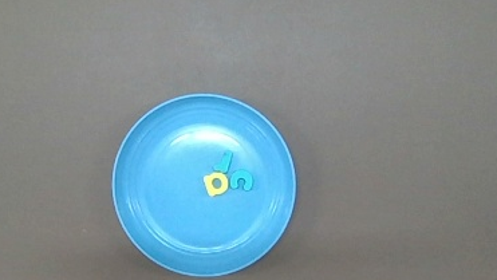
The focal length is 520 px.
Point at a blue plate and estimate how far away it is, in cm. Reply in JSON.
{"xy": [202, 173], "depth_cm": 57.2}
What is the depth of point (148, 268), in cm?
59.5
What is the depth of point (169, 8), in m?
0.554
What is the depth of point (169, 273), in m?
0.594
